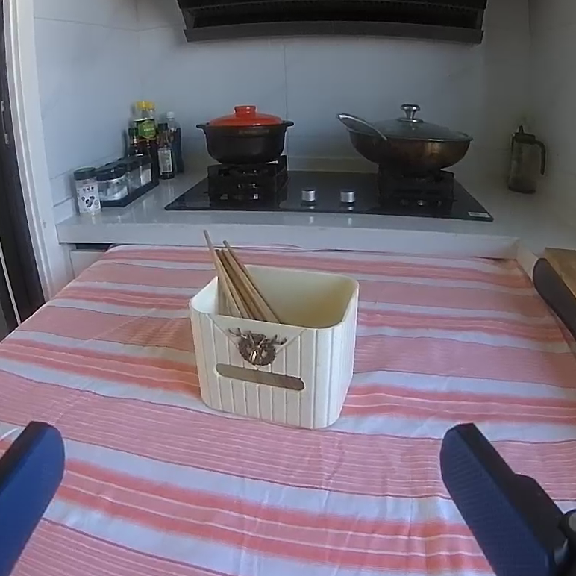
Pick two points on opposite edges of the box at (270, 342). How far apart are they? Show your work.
Real span: about 17.9 cm
Opposite edges: (262, 419), (278, 268)
Apparent span = sqrt((278 - 262)^2 + (419 - 268)^2) = 152 px
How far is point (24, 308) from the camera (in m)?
1.068
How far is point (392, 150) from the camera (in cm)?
98.3
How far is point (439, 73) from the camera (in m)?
1.204
